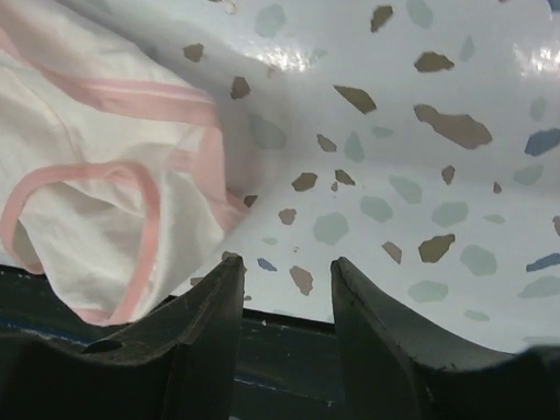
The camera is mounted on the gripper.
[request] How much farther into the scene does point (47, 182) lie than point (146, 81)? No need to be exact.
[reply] 6 centimeters
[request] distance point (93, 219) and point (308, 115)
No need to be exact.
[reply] 13 centimeters
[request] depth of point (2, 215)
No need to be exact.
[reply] 24 centimeters
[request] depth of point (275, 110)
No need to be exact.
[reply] 19 centimeters
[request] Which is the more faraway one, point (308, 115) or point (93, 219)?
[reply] Point (93, 219)
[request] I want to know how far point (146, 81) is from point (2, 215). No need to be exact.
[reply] 14 centimeters
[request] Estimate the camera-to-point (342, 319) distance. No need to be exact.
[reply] 12 centimeters
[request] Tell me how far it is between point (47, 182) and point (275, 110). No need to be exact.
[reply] 13 centimeters
